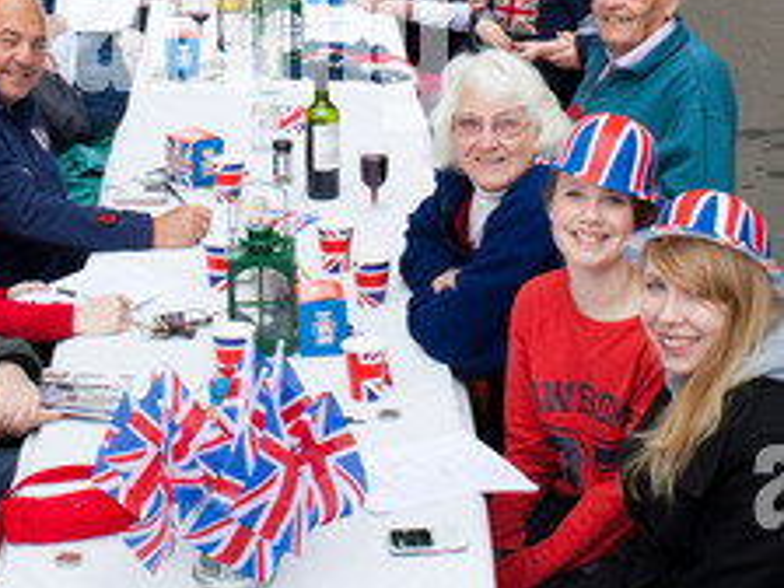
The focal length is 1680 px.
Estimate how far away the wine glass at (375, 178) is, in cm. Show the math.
Endpoints: (374, 152), (374, 205)
Real size ≈ 13.4 cm
Apparent size = 205 - 152 = 53 px
Depth = focal length * real size / apparent size = 1680 * 13.4 / 53 = 424.8 cm
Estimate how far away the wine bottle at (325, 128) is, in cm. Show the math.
Endpoints: (321, 57), (323, 201)
Real size ≈ 37.8 cm
Apparent size = sqrt((323 - 321)^2 + (201 - 57)^2) = 144 px
Depth = focal length * real size / apparent size = 1680 * 37.8 / 144 = 441.0 cm
